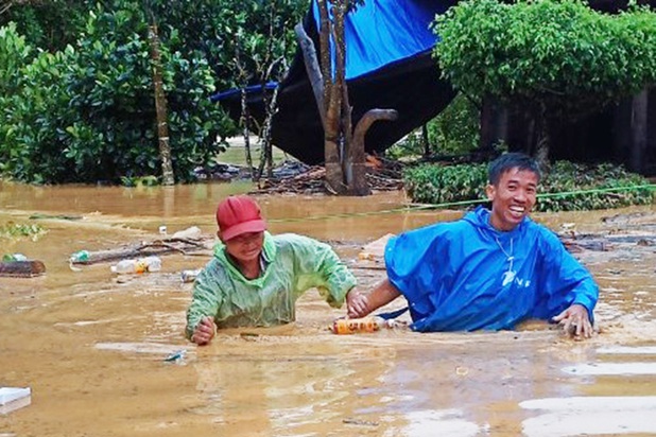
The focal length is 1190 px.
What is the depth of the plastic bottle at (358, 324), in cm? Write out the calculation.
Endpoints: (330, 327), (387, 323)
True size ≈ 28.7 cm
Size in pixels = √((387 - 330)² + (327 - 323)²) = 57 px
Depth = focal length · true size / size in pixels = 1190 · 28.7 / 57 = 599.2 cm
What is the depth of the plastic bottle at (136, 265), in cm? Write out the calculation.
Endpoints: (110, 269), (161, 263)
True size ≈ 37.6 cm
Size in pixels = √((161 - 110)² + (269 - 263)²) = 51 px
Depth = focal length · true size / size in pixels = 1190 · 37.6 / 51 = 877.3 cm
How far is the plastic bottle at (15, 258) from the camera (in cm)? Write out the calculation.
Endpoints: (2, 258), (28, 258)
True size ≈ 19.9 cm
Size in pixels = 28 - 2 = 26 px
Depth = focal length · true size / size in pixels = 1190 · 19.9 / 26 = 910.8 cm
